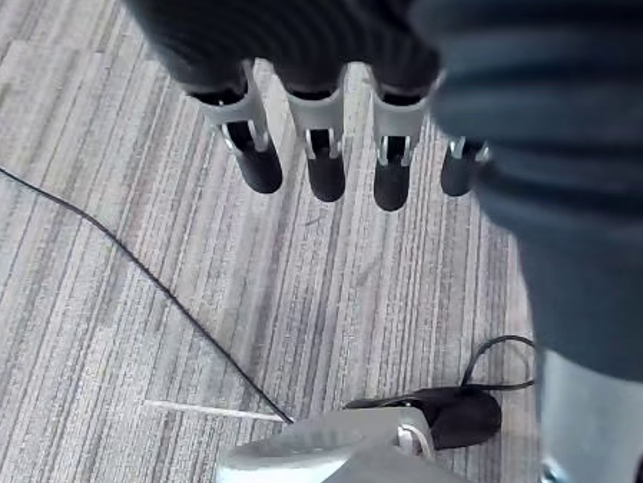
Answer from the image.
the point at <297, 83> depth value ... 0.10 metres
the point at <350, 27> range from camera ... 0.07 metres
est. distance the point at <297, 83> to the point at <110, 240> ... 0.57 metres
